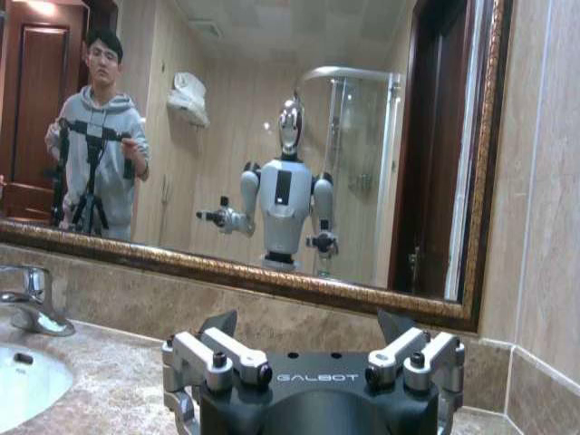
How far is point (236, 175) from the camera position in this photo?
156.8 cm

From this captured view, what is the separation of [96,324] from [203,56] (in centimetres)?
130.7

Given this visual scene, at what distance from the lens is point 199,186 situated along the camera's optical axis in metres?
1.57

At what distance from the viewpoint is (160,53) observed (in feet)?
4.12

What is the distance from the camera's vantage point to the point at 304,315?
448 mm

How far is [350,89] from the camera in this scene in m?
1.34

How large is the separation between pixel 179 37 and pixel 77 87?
457 mm

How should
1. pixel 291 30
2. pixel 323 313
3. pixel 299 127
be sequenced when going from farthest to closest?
pixel 291 30, pixel 299 127, pixel 323 313

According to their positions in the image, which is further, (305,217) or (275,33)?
(275,33)

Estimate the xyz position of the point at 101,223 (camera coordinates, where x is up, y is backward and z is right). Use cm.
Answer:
(0.1, -97.9, -63.9)

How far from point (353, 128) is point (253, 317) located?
104.8cm

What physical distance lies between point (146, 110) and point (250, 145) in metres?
0.52

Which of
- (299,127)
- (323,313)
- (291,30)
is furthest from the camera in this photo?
(291,30)

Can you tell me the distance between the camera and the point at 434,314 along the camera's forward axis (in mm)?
456

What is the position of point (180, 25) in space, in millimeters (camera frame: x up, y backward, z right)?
(687, -1354, -516)

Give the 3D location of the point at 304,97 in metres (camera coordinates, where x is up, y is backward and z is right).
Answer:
(0.454, -1.410, 0.061)

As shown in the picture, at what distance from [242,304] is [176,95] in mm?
1119

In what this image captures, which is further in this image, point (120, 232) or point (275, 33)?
point (275, 33)

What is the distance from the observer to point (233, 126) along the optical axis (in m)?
1.57

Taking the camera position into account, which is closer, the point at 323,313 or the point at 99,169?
the point at 323,313

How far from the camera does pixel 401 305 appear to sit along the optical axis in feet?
1.46

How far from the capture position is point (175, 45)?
132.8 cm

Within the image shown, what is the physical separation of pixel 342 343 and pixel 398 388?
333 millimetres
